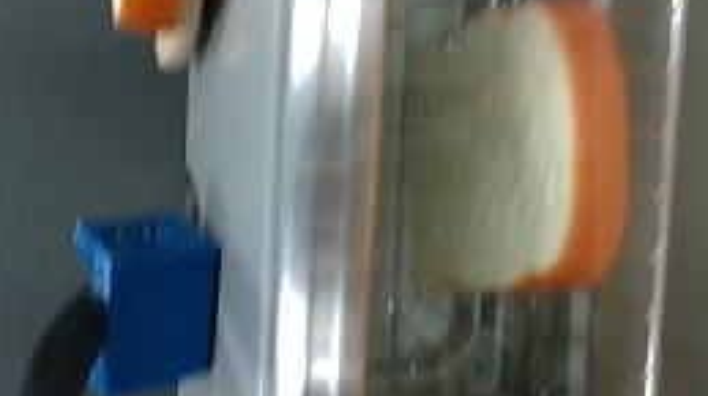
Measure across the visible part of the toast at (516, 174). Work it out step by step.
Real size ≈ 10.0 cm
Edge pixels: (516, 6), (516, 290)
Size in the image = 290 − 6 = 284 px
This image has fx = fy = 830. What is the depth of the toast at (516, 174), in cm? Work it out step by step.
Depth = focal length × real size / size in the image = 830 × 10.0 / 284 = 29.2 cm
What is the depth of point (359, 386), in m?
0.19
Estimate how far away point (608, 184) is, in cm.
26.4
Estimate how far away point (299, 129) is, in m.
0.18
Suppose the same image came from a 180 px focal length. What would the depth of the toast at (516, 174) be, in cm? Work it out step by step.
Depth = focal length × real size / size in the image = 180 × 10.0 / 284 = 6.3 cm
